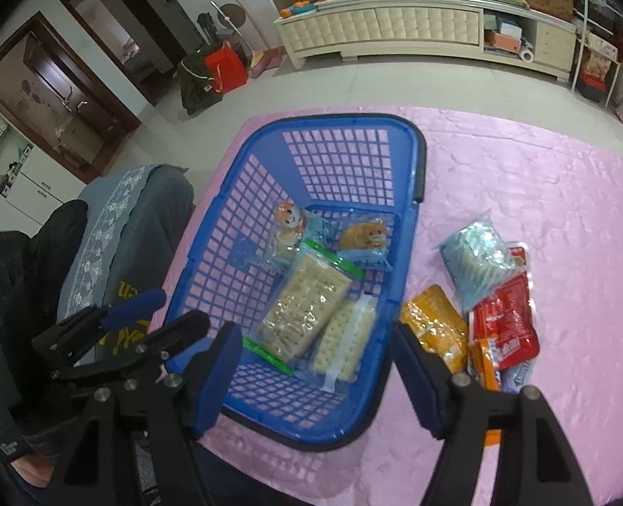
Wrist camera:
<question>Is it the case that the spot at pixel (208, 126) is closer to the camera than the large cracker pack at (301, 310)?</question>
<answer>no</answer>
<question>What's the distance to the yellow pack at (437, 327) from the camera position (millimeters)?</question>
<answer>214mm</answer>
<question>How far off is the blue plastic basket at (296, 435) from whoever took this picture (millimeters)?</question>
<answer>110mm</answer>
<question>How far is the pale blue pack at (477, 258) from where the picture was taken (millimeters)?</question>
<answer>205mm</answer>
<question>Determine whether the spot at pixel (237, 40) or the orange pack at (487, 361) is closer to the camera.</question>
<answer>the orange pack at (487, 361)</answer>
